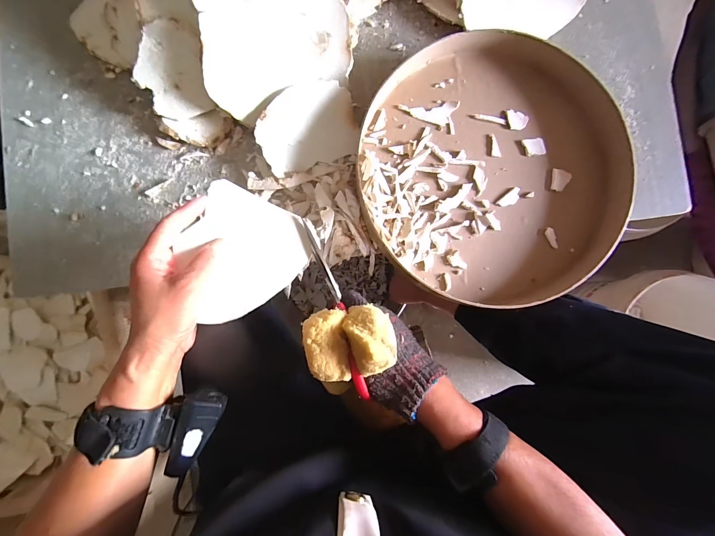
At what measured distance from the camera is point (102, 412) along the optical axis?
0.788ft

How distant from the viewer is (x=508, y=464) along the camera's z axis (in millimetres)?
255

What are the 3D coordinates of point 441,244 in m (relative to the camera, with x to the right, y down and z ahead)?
(0.099, -0.027, 0.374)

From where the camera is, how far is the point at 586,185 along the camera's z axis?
0.376 m

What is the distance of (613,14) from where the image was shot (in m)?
0.399

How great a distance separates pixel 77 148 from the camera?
0.380m

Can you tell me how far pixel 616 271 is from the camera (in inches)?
35.20

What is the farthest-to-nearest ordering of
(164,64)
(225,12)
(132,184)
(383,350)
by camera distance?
(132,184), (164,64), (225,12), (383,350)

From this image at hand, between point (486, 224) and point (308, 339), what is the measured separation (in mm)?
248

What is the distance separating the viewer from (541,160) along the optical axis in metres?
0.388

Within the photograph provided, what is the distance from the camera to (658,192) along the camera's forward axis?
1.287 feet

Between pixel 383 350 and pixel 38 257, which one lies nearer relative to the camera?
pixel 383 350

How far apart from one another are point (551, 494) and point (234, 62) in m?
0.487

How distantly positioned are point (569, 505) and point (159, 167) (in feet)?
1.697

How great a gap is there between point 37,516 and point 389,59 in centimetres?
53.5

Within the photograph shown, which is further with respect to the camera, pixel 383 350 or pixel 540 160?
pixel 540 160

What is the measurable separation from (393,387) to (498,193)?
25.8cm

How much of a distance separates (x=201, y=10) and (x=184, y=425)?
14.89 inches

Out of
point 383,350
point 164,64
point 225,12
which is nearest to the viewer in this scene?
point 383,350

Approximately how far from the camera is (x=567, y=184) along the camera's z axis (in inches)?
15.04

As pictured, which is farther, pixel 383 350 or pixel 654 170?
pixel 654 170

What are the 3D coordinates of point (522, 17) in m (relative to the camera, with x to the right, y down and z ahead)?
(0.199, -0.301, 0.383)

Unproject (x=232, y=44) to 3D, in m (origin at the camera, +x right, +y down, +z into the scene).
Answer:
(-0.127, -0.228, 0.326)
